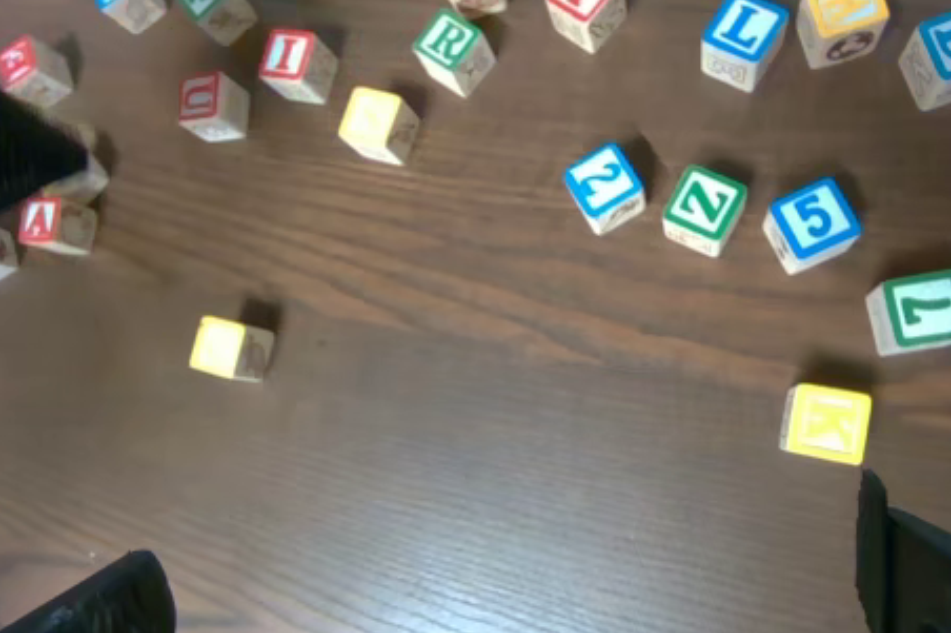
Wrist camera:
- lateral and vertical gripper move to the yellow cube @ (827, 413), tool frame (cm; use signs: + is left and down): (-14, +8)
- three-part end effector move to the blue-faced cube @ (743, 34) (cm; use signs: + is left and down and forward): (-12, -7, +29)
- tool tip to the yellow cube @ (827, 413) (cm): 25
